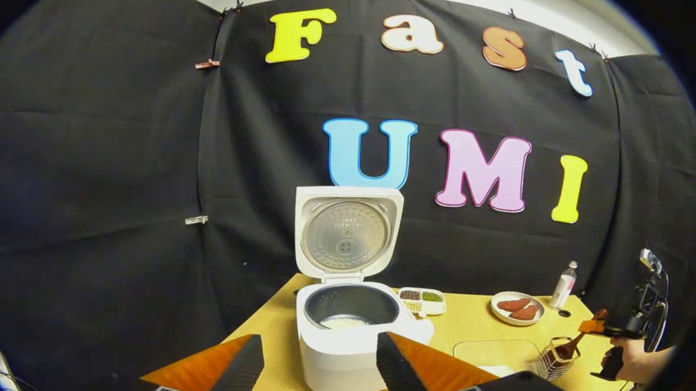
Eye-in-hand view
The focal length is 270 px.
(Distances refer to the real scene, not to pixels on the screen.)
How far is the spot at pixel <456, 90> to the spot at pixel <386, 28>? Reply in plain English.
Answer:
The real-world distance between the spot at pixel <456, 90> and the spot at pixel <386, 28> is approximately 389 mm.
The spot at pixel <456, 344> further away than the spot at pixel <456, 90>?
Answer:
no
How far into the scene is the spot at pixel <244, 99>, counting from the camera? Reply in plain English.
Answer:
In camera coordinates, the spot at pixel <244, 99> has a depth of 929 mm.
